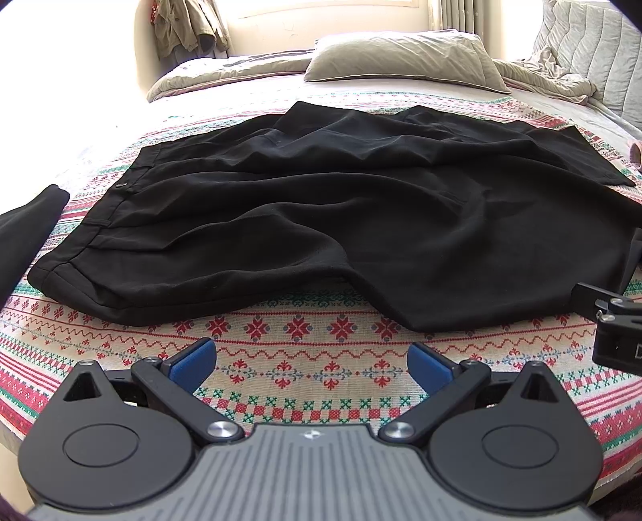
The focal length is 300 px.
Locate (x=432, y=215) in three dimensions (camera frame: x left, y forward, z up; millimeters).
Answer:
(-104, 242, 51)

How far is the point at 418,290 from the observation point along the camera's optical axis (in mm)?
191

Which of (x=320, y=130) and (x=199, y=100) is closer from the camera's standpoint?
(x=320, y=130)

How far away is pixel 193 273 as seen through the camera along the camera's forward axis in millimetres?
223

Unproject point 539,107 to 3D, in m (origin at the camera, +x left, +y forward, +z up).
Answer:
(-0.671, 0.583, 0.495)

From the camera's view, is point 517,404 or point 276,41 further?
point 276,41

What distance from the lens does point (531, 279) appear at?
0.603 feet

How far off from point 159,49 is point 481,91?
223.9 cm

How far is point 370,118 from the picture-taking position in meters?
0.399

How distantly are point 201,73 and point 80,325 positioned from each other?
1201mm

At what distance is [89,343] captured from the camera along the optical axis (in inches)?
7.60

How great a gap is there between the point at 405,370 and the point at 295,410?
0.066 m

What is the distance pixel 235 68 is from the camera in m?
0.987

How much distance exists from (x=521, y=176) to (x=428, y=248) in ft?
0.624

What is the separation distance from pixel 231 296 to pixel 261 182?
0.129 m

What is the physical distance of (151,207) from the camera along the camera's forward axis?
295 millimetres

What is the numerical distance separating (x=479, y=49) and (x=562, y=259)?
3.069 feet

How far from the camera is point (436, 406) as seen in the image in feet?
0.225

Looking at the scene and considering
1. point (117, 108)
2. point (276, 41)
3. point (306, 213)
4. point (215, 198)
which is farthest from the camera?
point (276, 41)

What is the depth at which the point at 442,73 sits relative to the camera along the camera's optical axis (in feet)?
2.227

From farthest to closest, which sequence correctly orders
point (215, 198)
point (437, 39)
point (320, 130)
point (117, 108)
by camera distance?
point (117, 108), point (437, 39), point (320, 130), point (215, 198)

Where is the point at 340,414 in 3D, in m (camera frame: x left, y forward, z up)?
(-0.015, 0.149, -0.076)
